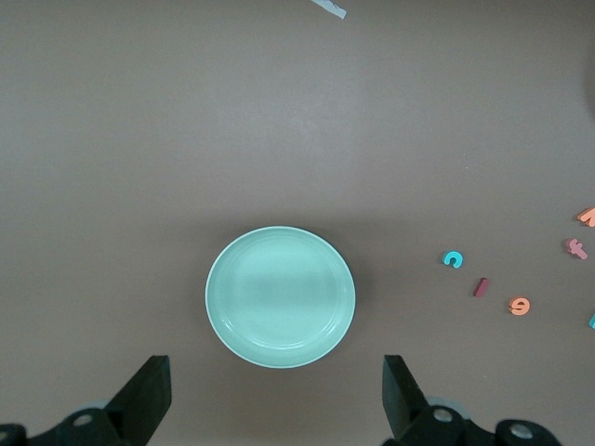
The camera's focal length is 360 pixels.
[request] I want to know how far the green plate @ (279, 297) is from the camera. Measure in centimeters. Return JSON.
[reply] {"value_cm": 49.7}
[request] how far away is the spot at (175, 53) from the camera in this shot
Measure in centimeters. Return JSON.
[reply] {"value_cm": 44.6}
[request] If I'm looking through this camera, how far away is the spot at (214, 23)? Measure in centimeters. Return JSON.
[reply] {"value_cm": 44.0}
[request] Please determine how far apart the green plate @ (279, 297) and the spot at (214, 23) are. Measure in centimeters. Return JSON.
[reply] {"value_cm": 36.1}
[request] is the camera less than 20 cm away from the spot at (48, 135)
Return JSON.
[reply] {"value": false}
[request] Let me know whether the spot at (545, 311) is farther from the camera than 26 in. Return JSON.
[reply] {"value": false}
